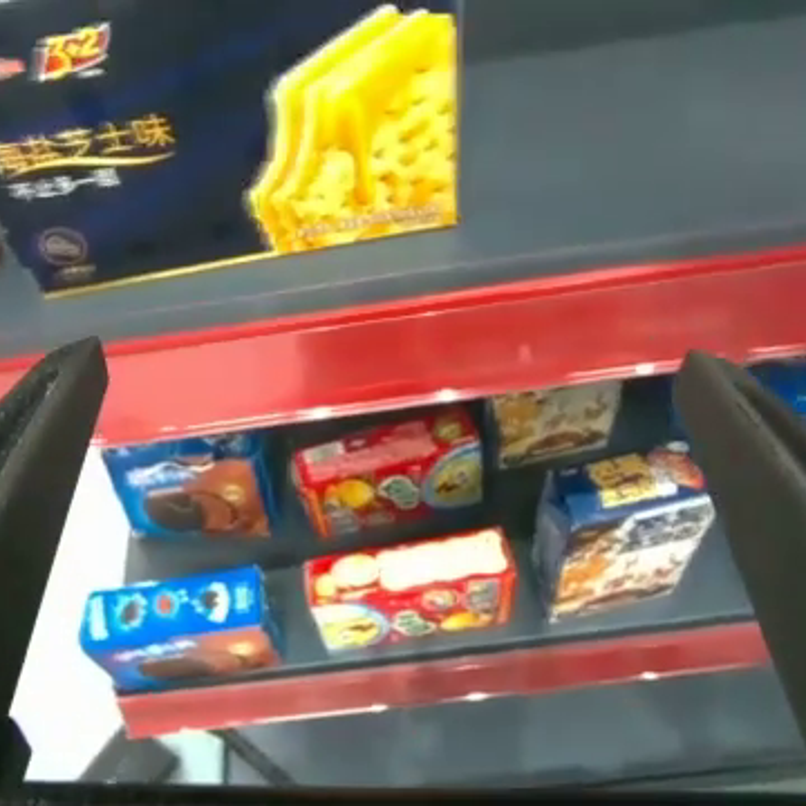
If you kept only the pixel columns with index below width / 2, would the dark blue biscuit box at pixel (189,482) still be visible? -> yes
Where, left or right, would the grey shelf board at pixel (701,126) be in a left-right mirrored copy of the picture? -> left
